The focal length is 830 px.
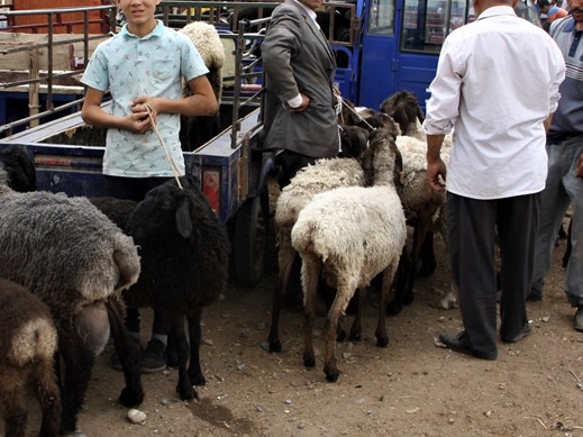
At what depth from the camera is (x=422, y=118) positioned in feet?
25.3

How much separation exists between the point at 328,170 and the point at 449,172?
2.61ft

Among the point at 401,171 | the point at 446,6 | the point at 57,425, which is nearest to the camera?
the point at 57,425

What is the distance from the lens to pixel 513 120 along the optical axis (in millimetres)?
4752

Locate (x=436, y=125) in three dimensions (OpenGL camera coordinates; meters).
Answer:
(0.84, 0.55, -4.88)

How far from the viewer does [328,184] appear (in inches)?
208

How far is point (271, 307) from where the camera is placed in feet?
19.7

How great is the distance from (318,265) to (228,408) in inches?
38.1

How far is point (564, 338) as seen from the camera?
18.2 feet

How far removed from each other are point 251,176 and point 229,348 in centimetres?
138

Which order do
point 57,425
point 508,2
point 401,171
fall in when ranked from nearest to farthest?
point 57,425, point 508,2, point 401,171

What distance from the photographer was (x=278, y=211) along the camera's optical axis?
527 cm

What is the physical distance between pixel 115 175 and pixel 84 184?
0.60 meters

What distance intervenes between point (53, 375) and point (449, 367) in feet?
7.76

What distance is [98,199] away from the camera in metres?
4.52

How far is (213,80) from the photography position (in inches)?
254

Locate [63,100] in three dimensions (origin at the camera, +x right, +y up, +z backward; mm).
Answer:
(-2312, 1195, -8223)

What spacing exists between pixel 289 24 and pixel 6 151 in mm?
1939

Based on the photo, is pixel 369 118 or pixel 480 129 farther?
pixel 369 118

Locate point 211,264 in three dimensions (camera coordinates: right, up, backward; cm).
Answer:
(-42, -24, -435)

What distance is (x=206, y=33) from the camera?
6259 mm

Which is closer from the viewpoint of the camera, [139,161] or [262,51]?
[139,161]

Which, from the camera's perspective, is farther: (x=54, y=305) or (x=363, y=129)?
(x=363, y=129)
